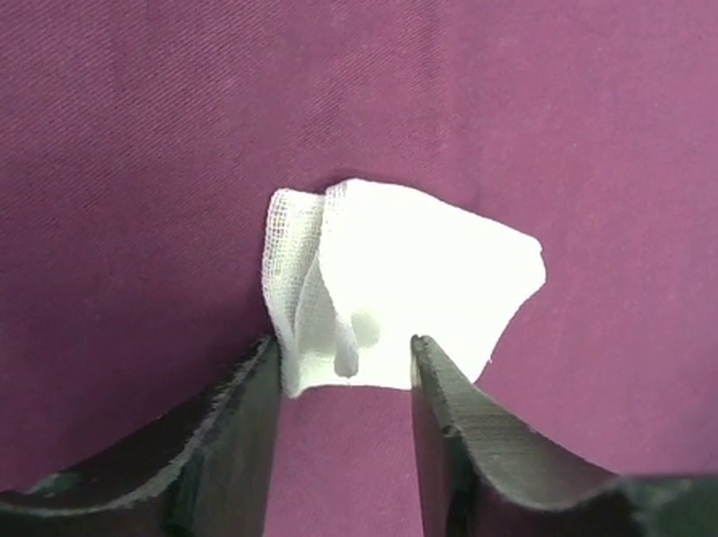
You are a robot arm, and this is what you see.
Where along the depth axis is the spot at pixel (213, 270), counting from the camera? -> About 134 millimeters
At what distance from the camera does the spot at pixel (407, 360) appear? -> About 173 millimeters
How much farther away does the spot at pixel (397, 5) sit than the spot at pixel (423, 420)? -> About 22 millimeters
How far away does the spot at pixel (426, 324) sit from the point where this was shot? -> About 173 millimeters
